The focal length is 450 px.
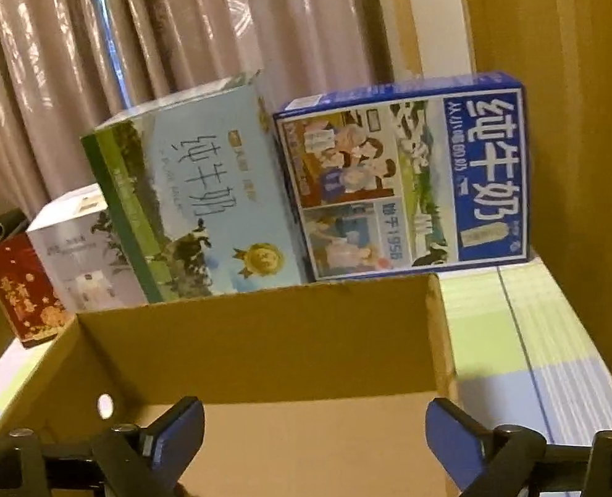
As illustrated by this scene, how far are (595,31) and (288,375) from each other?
0.585 metres

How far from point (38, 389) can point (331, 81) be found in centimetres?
123.1

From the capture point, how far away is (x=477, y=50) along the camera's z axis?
0.521m

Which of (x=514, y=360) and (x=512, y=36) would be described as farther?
(x=512, y=36)

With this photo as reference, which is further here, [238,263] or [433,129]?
[238,263]

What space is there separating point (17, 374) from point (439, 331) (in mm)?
585

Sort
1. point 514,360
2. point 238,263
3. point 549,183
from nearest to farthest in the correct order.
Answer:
point 514,360 < point 238,263 < point 549,183

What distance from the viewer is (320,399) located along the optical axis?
41.3cm

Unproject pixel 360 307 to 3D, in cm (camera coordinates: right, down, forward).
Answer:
(4.2, 4.5, 35.2)

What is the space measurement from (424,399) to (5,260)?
569 mm

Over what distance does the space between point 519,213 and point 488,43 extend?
22.2 cm

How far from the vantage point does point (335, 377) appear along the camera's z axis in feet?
1.296

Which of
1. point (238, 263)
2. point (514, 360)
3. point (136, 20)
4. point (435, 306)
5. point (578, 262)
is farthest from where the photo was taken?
point (136, 20)

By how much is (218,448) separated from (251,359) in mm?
90

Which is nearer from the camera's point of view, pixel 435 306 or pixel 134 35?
pixel 435 306

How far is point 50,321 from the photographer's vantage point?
605 mm

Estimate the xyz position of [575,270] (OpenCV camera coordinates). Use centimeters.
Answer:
(43.2, 2.6, 65.2)

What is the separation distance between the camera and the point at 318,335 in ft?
1.223

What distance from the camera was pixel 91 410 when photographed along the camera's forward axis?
15.52 inches

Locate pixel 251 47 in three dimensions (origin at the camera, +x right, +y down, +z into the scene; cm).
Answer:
(-16.0, -58.9, 125.9)

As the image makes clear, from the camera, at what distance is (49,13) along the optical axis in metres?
1.213

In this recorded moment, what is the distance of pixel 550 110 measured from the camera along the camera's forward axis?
54.5 cm

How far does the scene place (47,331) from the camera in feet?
2.000
